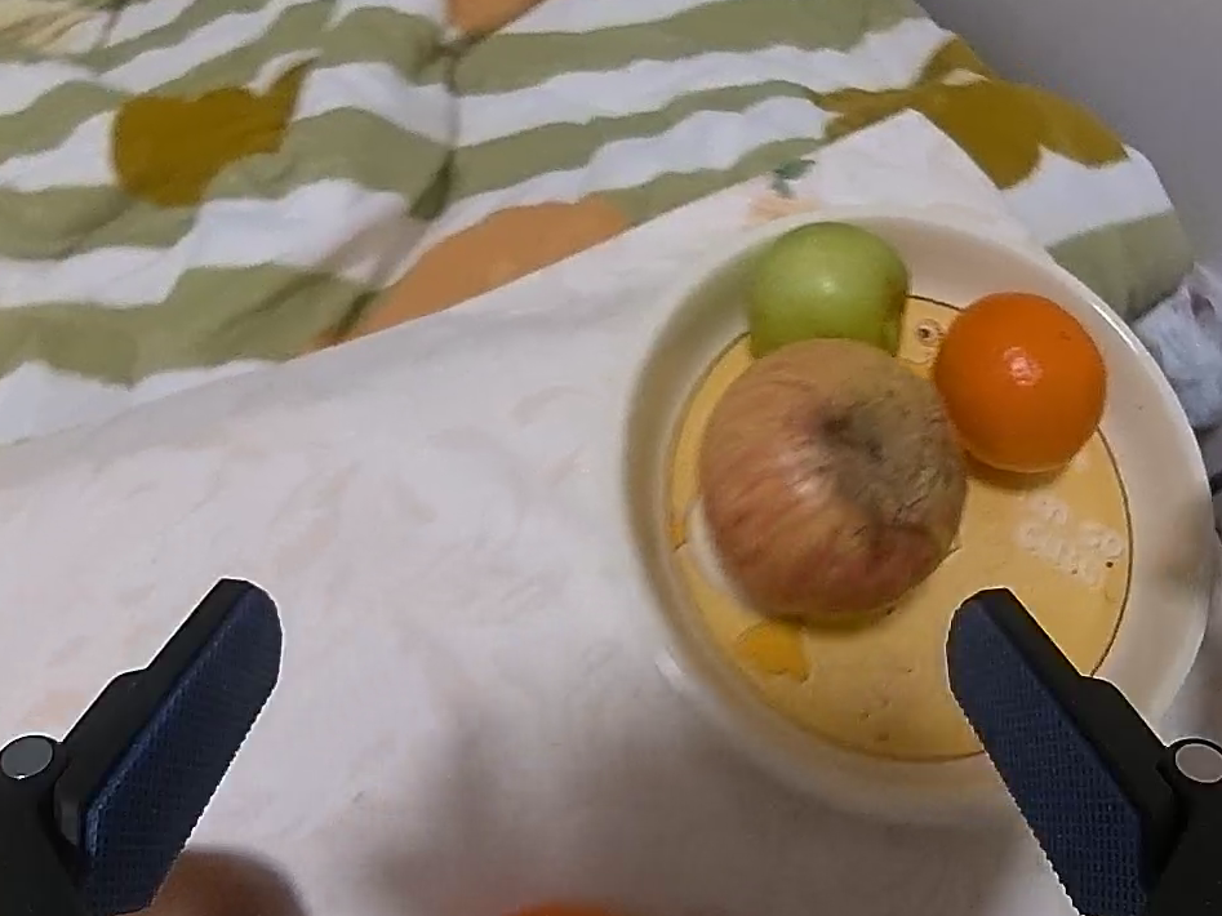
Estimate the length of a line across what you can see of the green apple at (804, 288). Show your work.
Actual size ≈ 4.9 cm
Opposite edges: (748, 290), (907, 287)
Size in the image = √((907 - 748)² + (290 - 287)²) = 159 px
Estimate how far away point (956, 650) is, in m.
0.10
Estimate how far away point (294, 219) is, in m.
0.46
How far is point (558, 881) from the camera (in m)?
0.18
